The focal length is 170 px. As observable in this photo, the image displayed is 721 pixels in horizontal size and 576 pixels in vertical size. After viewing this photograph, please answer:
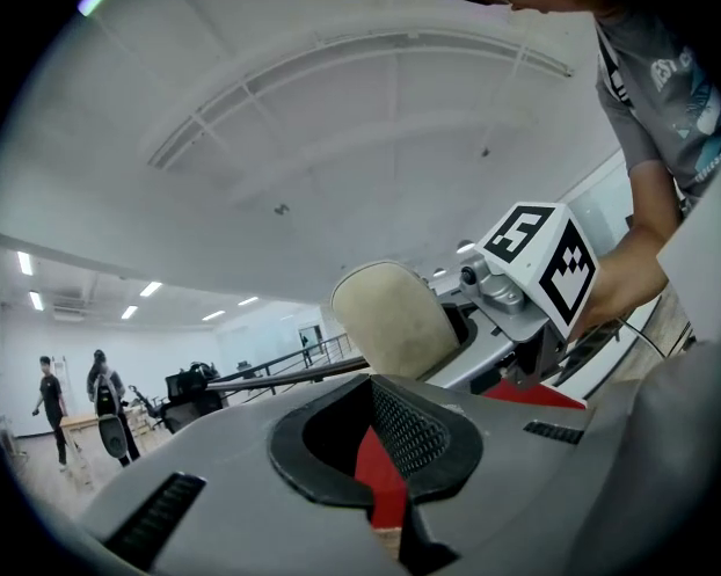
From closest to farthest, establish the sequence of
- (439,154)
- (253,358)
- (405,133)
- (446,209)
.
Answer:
(405,133), (439,154), (446,209), (253,358)

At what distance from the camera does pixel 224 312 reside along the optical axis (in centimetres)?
594.9

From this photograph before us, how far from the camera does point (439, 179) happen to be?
11.284 ft

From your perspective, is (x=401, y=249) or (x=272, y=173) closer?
(x=272, y=173)

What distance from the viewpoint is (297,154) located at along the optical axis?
215.8 cm

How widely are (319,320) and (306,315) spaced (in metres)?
0.541

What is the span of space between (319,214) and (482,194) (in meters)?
4.616

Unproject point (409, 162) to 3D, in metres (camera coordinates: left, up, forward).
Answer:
(-0.925, 2.405, 2.864)

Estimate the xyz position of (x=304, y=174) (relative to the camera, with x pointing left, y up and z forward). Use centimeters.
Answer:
(94.6, 188.6, 255.7)

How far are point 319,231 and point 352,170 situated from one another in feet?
5.781

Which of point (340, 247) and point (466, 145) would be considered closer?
point (466, 145)

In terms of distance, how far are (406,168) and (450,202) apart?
208.3cm

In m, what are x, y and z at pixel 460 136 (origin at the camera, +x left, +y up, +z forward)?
(-1.803, 2.787, 2.308)

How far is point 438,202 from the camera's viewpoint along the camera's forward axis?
4.247 meters

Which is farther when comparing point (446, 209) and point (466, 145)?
point (446, 209)

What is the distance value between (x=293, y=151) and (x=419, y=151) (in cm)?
215.7

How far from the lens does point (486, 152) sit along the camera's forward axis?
261.9 centimetres

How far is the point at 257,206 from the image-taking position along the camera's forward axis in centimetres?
277.5

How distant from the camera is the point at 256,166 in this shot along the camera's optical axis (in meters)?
2.054

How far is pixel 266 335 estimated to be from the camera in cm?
629.1

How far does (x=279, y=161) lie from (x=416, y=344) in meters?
3.059

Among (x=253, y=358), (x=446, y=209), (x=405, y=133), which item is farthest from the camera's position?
(x=253, y=358)

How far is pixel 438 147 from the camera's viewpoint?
2.564 m
